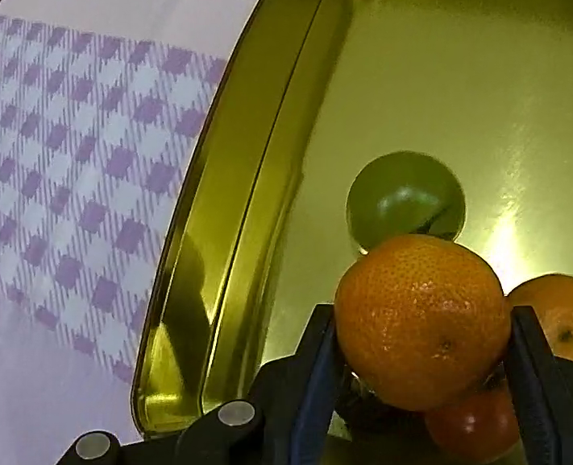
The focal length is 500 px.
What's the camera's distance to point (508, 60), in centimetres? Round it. Its depth is about 18 centimetres.
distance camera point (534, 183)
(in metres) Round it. Depth: 0.16 metres.
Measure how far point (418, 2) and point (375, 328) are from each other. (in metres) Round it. I'd say 0.16 metres.
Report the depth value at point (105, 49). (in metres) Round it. It's about 0.24 metres away.
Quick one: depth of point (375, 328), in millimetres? About 101 millimetres.
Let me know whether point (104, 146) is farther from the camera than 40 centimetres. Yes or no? No
